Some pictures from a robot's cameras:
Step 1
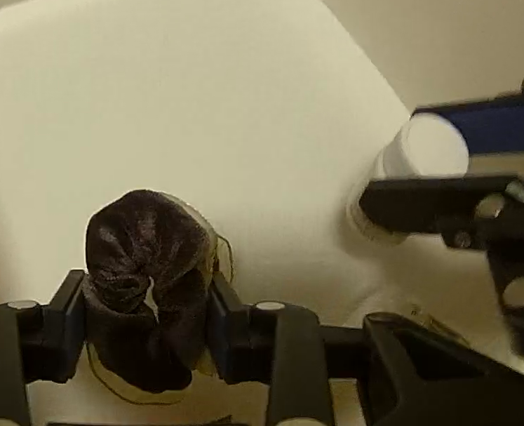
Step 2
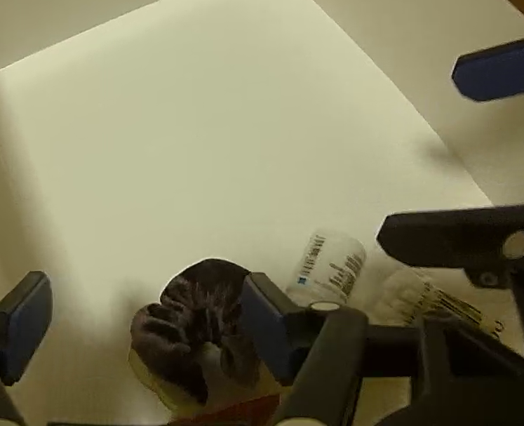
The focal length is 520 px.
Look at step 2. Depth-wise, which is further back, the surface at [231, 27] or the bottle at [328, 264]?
surface at [231, 27]

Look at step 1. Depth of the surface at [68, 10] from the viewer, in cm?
26.3

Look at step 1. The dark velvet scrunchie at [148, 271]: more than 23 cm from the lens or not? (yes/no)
no

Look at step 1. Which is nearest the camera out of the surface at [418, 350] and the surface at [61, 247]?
surface at [418, 350]

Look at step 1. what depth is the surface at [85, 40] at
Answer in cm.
25.7

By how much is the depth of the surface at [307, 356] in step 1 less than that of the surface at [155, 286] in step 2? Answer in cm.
15.6

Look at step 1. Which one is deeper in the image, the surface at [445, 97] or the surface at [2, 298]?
surface at [445, 97]

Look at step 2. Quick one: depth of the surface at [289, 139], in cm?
28.2

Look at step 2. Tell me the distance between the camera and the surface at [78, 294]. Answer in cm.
23.9

